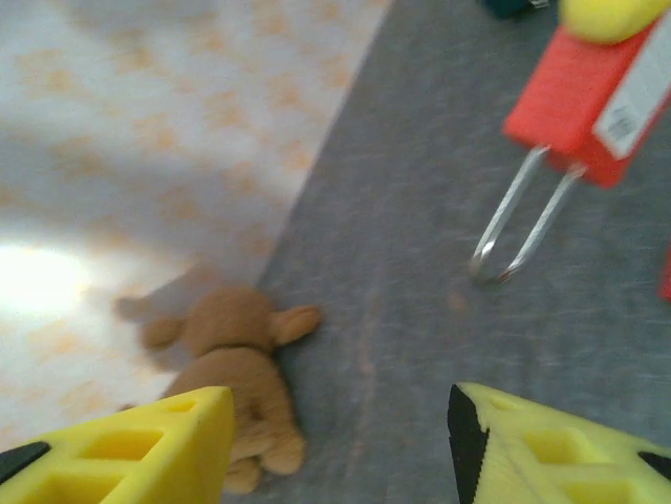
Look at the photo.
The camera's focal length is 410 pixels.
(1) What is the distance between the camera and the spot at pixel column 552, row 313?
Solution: about 29.8 cm
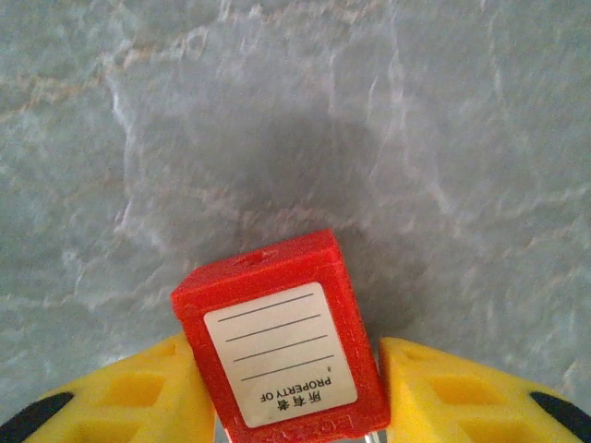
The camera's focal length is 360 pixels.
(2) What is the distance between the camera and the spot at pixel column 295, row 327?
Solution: about 7.7 cm
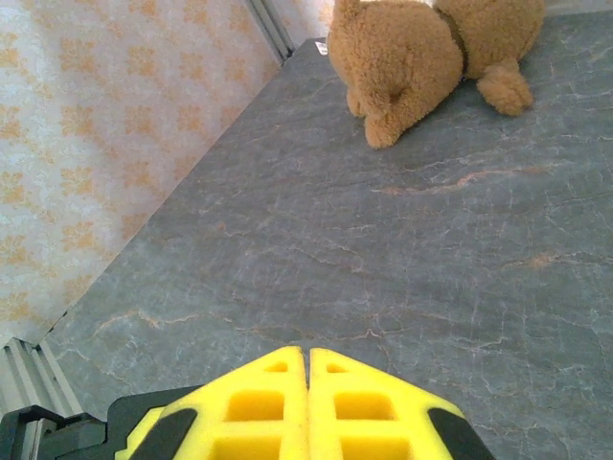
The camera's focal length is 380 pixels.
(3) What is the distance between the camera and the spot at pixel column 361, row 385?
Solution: about 7.2 cm
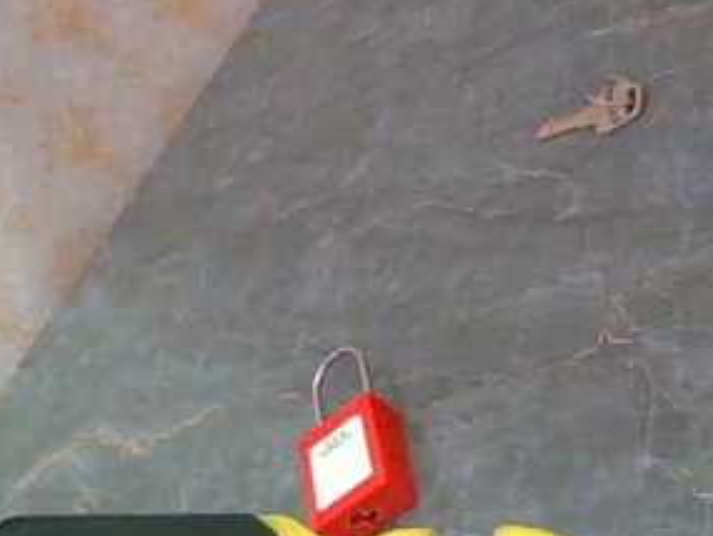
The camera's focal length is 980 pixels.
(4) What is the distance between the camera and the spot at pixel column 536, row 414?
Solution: about 34.9 cm
